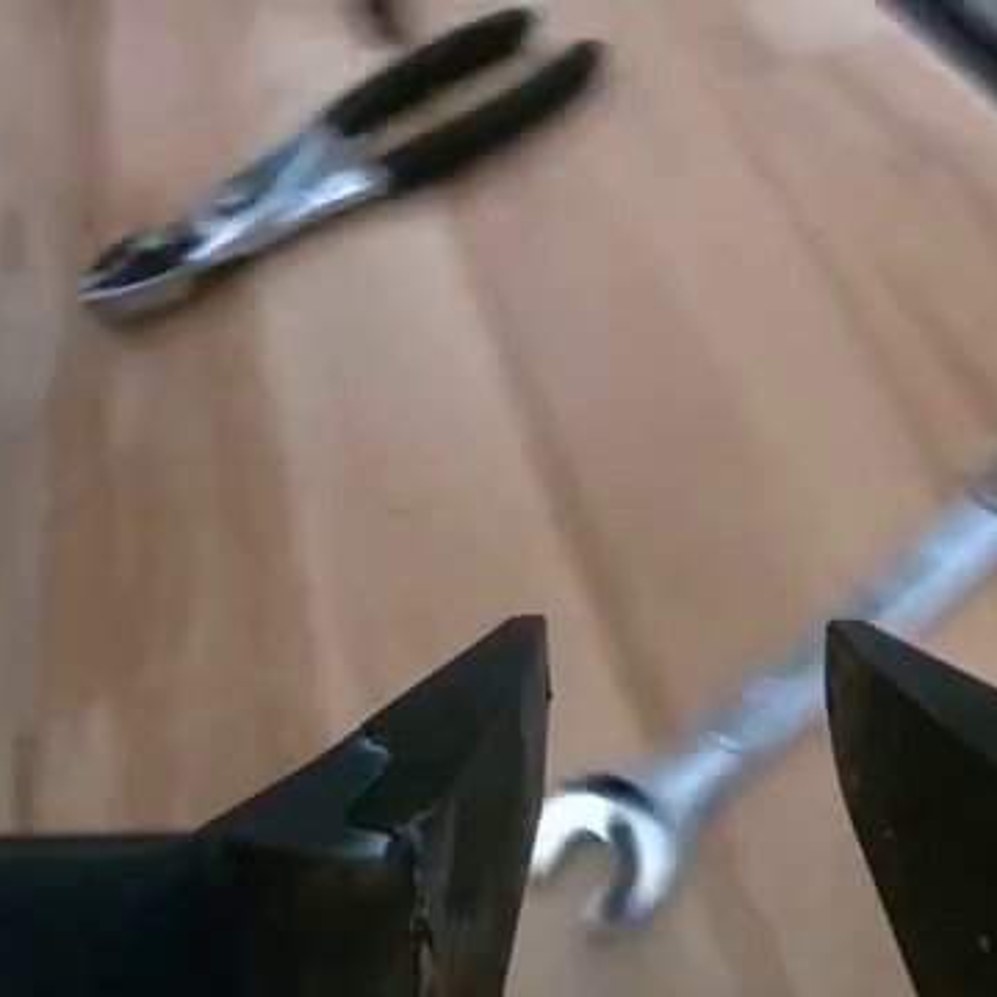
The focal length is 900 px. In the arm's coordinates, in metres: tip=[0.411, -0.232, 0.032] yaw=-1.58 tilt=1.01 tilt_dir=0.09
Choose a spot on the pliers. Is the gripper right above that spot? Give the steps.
Pliers: at (317, 178)
Where the gripper would land: (717, 767)
Offset right in the picture ≈ -0.091 m
Offset up in the picture ≈ 0.154 m
Picture right, in the arm's axes = (cos(yaw), sin(yaw)) = (cos(-1.58), sin(-1.58)) = (-0.009, -1.000)
Picture up, in the arm's axes = (-sin(yaw), cos(yaw)) = (1.000, -0.009)
Move = offset right × picture right + offset up × picture up = -0.091 × (-0.009, -1.000) + 0.154 × (1.000, -0.009) = (0.155, 0.090) m
New position = tip + move = (0.411, -0.232) + (0.155, 0.090) = (0.566, -0.142) m
Length of the move = √(0.155² + 0.090²) = 0.179 m
Lined up (within 0.02 m)? 0.179 ≥ 0.02, so no
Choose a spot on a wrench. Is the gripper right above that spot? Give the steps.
Wrench: at (638, 812)
Where the gripper would land: (717, 767)
Offset right in the picture ≈ -0.012 m
Offset up in the picture ≈ -0.006 m
Picture right, in the arm's axes = (cos(yaw), sin(yaw)) = (cos(-1.58), sin(-1.58)) = (-0.009, -1.000)
Picture up, in the arm's axes = (-sin(yaw), cos(yaw)) = (1.000, -0.009)
Move = offset right × picture right + offset up × picture up = -0.012 × (-0.009, -1.000) + (-0.006) × (1.000, -0.009) = (-0.006, 0.012) m
New position = tip + move = (0.411, -0.232) + (-0.006, 0.012) = (0.405, -0.220) m
Length of the move = √((-0.006)² + 0.012²) = 0.013 m
Lined up (within 0.02 m)? 0.013 < 0.02, so yes
